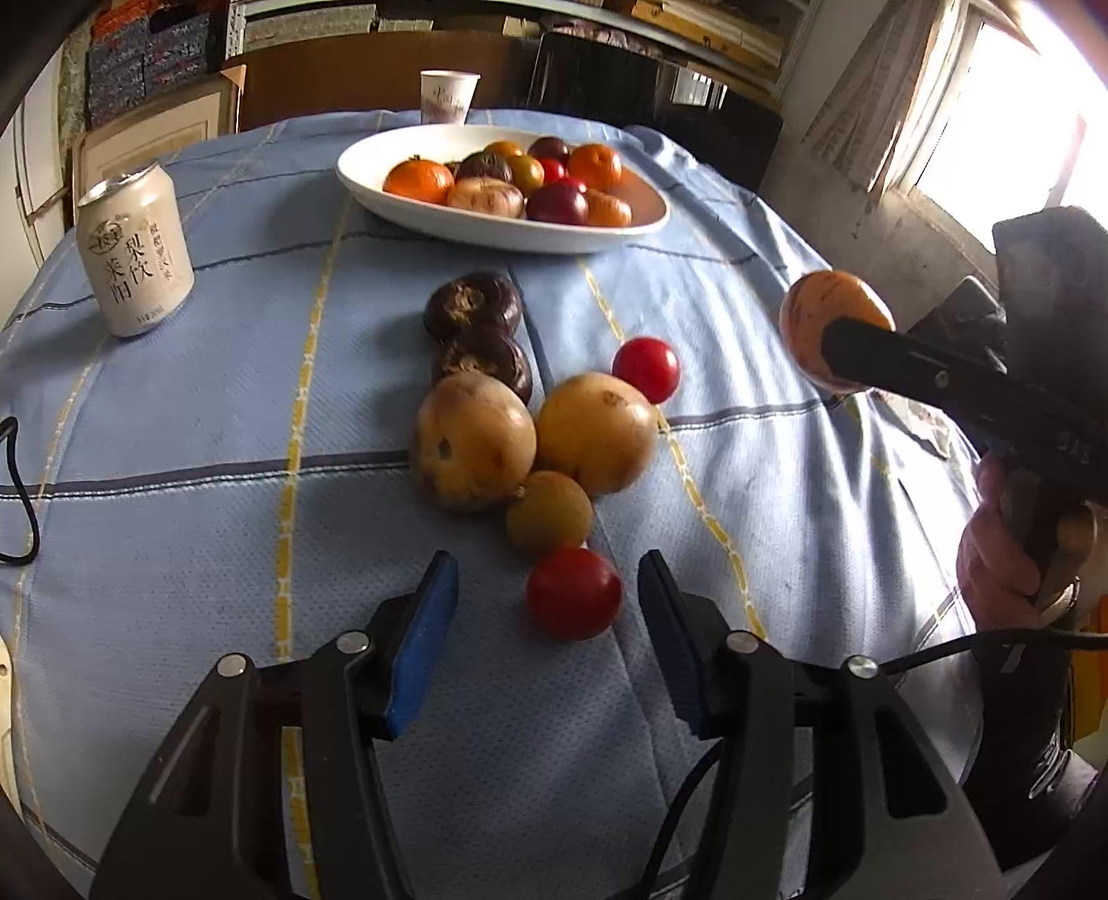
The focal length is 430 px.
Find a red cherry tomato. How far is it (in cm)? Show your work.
Location: (575, 588)
Endpoints: (526, 594), (620, 594)
Apparent span = 620 − 526 = 94 px
True span ≈ 2.6 cm
Distance = focal length × true span ÷ apparent span = 430 × 2.6 ÷ 94 = 11.9 cm
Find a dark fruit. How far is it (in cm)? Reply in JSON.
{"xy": [478, 298], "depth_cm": 18.2}
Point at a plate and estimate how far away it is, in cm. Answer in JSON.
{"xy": [363, 167], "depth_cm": 24.7}
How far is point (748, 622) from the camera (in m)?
0.14
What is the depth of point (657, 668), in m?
0.12
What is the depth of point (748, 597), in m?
0.14
